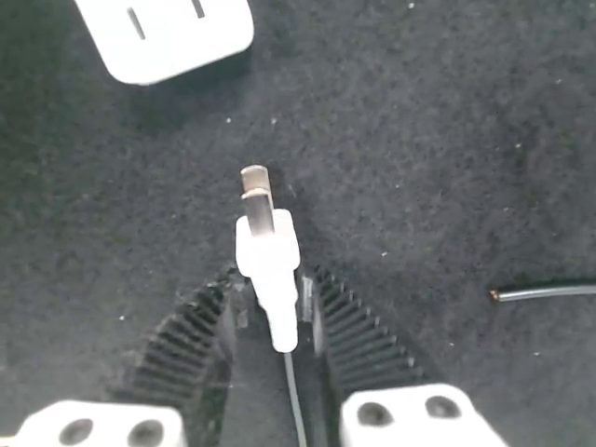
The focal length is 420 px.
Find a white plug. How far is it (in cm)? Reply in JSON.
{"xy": [150, 41], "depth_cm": 8.0}
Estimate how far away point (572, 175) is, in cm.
11.7
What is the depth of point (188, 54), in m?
0.082
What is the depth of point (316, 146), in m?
0.108
